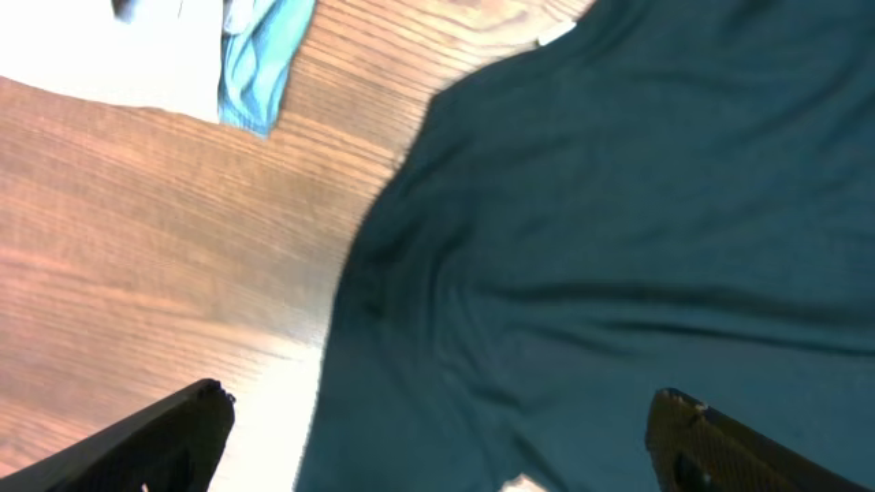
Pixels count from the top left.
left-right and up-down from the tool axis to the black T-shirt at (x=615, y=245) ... 5.2 inches right / 2.9 inches down
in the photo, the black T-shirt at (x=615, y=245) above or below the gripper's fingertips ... above
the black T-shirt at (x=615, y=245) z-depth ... 13.1 inches
